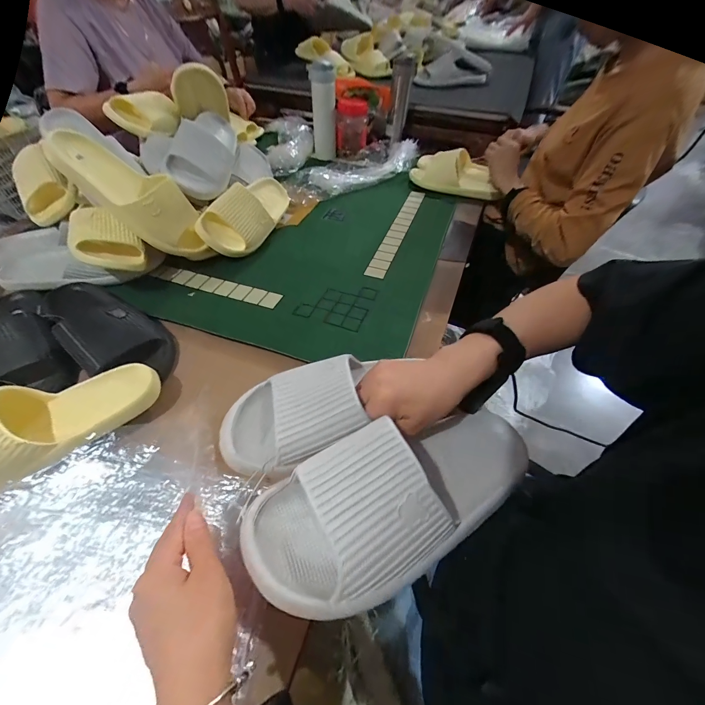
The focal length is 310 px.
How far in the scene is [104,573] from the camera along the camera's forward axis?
1.005ft

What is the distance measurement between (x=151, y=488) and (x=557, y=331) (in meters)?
0.476

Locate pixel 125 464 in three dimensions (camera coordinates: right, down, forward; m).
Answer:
(-0.265, 0.131, 0.364)

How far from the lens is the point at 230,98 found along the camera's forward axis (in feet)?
3.684

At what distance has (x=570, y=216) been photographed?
607mm

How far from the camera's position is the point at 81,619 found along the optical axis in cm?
28.4

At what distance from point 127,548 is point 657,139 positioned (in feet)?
3.103

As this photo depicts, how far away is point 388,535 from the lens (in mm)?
235

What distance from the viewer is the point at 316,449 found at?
0.282 meters

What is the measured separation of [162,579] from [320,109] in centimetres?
111.5

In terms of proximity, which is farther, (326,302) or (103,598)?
(326,302)

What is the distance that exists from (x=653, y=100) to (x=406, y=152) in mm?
623

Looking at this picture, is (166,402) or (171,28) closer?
(166,402)

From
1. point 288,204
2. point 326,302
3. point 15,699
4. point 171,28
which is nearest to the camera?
point 15,699

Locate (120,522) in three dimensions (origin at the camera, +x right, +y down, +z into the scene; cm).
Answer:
(-24.8, 18.2, 33.3)

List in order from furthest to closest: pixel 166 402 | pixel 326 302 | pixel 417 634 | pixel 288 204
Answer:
pixel 288 204 > pixel 326 302 > pixel 166 402 > pixel 417 634

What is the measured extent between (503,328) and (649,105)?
538 millimetres

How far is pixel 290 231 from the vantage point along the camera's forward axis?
0.741 m

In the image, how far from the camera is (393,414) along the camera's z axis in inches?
10.97

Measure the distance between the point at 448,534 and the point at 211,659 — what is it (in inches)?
7.03

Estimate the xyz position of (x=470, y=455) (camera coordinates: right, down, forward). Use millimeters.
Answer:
(123, 107, 324)

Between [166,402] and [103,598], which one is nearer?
[103,598]

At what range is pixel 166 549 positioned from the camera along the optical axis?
0.762 feet
